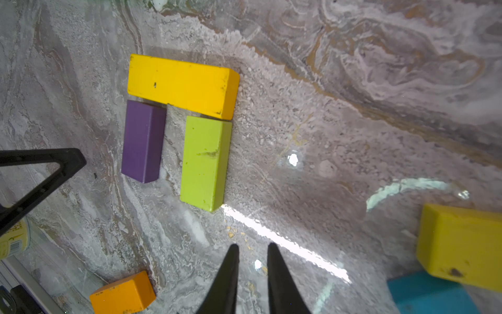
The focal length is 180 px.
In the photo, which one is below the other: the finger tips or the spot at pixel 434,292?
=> The spot at pixel 434,292.
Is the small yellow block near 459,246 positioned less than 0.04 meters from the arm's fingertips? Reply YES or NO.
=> NO.
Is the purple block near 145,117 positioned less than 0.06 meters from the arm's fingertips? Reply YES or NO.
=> NO.
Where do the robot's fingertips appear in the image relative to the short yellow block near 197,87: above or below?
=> Below.
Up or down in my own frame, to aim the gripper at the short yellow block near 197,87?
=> Up.
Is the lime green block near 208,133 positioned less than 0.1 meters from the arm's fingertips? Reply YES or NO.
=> YES.
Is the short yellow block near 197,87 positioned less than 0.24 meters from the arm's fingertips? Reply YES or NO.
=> YES.
